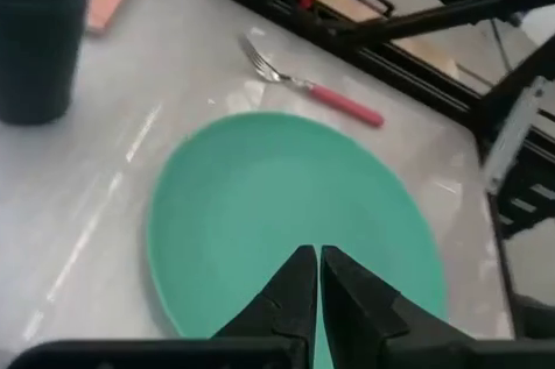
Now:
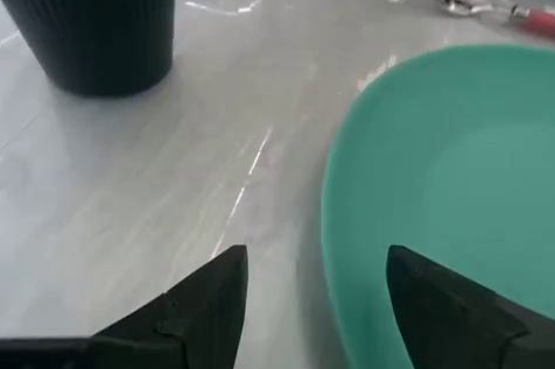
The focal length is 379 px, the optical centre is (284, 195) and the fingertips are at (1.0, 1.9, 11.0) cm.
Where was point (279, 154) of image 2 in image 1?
[138, 167]
